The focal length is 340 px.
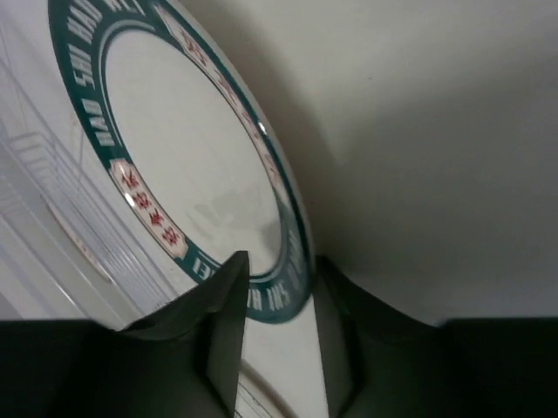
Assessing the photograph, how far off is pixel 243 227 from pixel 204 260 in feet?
0.197

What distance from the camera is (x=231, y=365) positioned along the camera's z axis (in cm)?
10.4

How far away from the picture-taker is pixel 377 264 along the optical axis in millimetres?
116

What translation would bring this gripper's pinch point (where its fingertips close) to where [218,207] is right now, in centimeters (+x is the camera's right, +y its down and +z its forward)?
(-2.9, -2.4, 1.4)

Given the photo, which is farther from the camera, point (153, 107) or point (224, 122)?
point (153, 107)

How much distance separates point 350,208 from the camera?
4.35 inches

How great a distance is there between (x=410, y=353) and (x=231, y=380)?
7.7 cm

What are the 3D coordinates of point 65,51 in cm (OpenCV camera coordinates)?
(-11.1, -8.1, 17.1)

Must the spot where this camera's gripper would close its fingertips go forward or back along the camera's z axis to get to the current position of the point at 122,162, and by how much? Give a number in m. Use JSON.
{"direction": "forward", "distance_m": 0.062}

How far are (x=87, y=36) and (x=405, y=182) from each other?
15.4cm

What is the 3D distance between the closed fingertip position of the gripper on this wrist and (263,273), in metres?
0.017

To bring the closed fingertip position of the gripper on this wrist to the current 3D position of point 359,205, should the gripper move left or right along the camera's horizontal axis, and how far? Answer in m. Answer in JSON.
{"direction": "right", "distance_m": 0.026}

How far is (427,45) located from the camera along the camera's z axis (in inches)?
2.71

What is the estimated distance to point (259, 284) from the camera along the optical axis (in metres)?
0.169

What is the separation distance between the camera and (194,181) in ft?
0.540

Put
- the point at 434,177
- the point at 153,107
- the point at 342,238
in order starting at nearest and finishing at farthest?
the point at 434,177 < the point at 342,238 < the point at 153,107

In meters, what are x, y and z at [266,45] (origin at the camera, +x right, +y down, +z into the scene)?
(-0.005, -0.047, 0.096)

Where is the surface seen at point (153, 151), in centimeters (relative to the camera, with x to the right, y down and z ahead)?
(-6.8, -3.2, 17.6)

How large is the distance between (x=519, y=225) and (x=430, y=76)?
0.039 metres

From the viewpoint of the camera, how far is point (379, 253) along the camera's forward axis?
0.113 metres

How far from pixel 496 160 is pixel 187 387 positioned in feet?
0.250

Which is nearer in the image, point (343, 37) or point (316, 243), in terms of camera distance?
point (343, 37)

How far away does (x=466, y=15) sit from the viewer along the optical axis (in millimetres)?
62

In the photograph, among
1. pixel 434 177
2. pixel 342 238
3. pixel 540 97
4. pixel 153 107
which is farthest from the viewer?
pixel 153 107

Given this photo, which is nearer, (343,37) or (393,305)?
(343,37)

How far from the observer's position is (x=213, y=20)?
104 mm

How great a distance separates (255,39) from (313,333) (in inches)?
5.18
